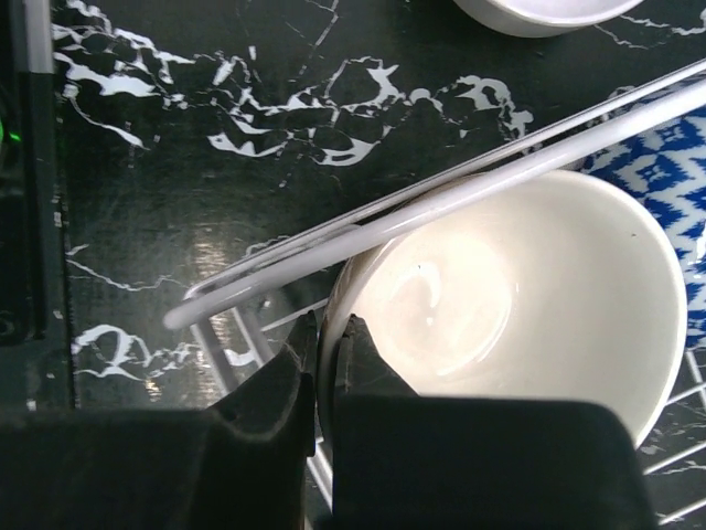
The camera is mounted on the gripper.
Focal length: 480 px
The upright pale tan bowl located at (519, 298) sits 18.1 centimetres from the camera.
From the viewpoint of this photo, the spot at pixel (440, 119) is 23.6 centimetres away.
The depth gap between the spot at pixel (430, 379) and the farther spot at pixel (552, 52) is 5.4 centimetres.
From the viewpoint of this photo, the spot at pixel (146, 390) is 24.0 centimetres away.
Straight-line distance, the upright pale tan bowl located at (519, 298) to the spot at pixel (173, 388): 17.2 centimetres.
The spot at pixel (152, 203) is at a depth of 23.1 centimetres.
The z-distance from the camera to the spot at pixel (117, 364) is 23.8 centimetres.
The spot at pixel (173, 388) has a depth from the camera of 24.1 centimetres.
